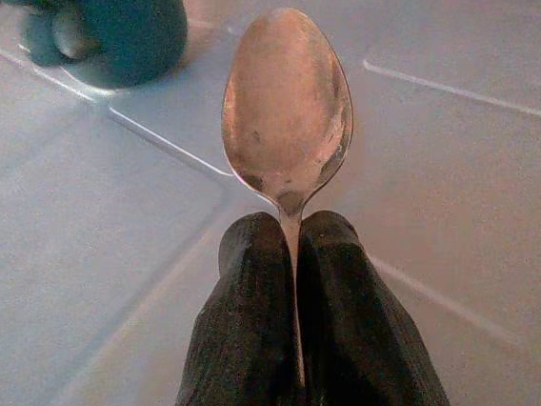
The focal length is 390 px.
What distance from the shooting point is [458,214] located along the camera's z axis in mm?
130

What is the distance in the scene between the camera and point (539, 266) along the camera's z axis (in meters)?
0.115

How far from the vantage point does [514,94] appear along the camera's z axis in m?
0.169

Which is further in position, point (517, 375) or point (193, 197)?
point (193, 197)

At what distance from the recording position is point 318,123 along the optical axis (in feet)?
0.399

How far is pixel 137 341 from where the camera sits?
0.115 m

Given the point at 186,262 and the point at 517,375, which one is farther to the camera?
the point at 186,262

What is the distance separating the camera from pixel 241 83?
121 millimetres

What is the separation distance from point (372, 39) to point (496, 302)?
0.163 m

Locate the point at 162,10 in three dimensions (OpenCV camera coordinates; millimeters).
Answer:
(-58, -104, 205)

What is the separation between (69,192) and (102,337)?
3.16 inches

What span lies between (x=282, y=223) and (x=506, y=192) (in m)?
0.084

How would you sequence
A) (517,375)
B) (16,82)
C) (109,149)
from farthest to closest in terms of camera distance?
(16,82), (109,149), (517,375)

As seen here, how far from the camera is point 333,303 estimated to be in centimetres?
6.5

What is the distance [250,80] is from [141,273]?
0.074 metres

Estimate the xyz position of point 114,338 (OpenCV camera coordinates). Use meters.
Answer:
(-0.048, 0.042, 0.117)

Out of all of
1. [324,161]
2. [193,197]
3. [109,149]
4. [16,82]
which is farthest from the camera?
[16,82]

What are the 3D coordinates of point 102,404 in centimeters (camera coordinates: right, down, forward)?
(-4.7, 5.6, 10.4)

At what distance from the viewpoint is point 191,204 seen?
15.0cm

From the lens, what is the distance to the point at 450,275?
4.58 inches

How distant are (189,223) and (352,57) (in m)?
0.133

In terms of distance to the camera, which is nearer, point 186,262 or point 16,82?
point 186,262

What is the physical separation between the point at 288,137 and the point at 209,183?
1.93 inches
